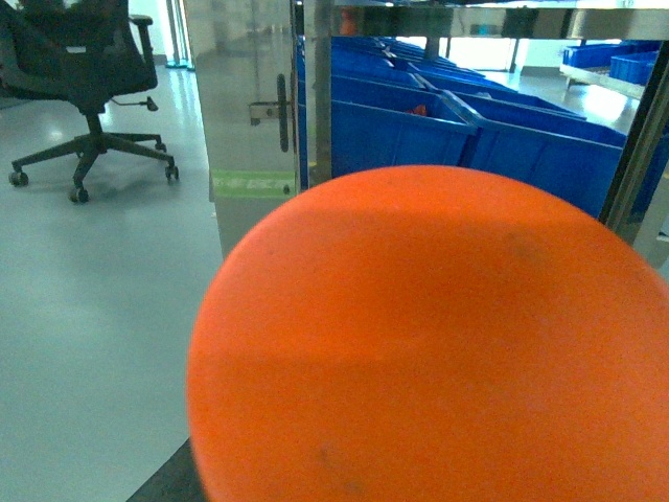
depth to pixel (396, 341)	65 millimetres
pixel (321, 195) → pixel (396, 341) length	37 millimetres
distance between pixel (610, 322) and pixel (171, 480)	84 millimetres
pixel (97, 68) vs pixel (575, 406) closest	pixel (575, 406)
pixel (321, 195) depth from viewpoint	88 millimetres
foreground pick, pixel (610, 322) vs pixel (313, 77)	pixel (610, 322)
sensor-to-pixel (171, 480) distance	80 millimetres
